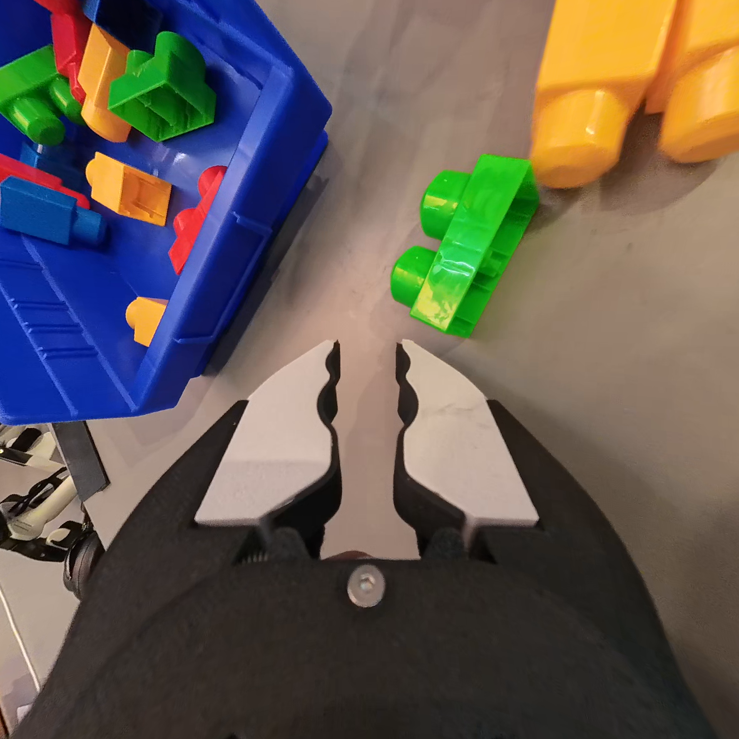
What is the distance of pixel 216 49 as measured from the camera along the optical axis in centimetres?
18.5

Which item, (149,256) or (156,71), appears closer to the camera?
(156,71)

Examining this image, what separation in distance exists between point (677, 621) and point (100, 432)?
1.464 feet

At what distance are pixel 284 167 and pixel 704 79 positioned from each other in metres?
0.148

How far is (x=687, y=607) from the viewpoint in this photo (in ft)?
0.395

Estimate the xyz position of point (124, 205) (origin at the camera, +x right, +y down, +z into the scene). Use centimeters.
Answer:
(-16.9, -11.3, 21.4)

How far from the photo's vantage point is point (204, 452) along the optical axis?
76mm

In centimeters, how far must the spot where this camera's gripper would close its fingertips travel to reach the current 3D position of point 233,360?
12.6

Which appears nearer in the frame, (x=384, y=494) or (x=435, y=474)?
(x=435, y=474)

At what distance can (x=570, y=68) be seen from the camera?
0.098m

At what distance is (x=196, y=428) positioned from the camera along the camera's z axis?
0.248 meters

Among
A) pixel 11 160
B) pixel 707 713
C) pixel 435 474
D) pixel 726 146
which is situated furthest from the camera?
pixel 11 160

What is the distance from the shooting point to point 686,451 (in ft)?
0.384

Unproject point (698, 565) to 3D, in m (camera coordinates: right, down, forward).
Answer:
(0.125, 0.074, 0.118)

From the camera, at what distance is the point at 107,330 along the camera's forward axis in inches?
8.70

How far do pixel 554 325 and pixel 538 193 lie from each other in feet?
0.173

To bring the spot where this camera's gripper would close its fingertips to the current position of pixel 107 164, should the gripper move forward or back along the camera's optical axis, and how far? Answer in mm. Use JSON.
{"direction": "forward", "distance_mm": 68}

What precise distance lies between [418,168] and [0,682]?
1.590 metres

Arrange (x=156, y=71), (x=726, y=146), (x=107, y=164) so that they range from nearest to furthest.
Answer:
(x=726, y=146)
(x=156, y=71)
(x=107, y=164)

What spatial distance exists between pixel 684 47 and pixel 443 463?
0.437 ft

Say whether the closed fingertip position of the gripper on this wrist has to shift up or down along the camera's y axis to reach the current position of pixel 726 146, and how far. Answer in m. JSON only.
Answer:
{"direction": "up", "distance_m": 0.058}

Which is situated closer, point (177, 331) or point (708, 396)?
point (708, 396)

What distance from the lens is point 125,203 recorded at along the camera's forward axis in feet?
0.703

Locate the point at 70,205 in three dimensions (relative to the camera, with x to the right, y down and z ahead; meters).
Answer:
(-0.234, -0.128, 0.242)

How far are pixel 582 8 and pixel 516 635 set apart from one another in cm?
16.3

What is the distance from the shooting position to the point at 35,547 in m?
0.445

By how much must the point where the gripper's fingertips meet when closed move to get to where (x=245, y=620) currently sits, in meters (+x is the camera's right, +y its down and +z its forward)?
(-0.018, 0.047, -0.098)
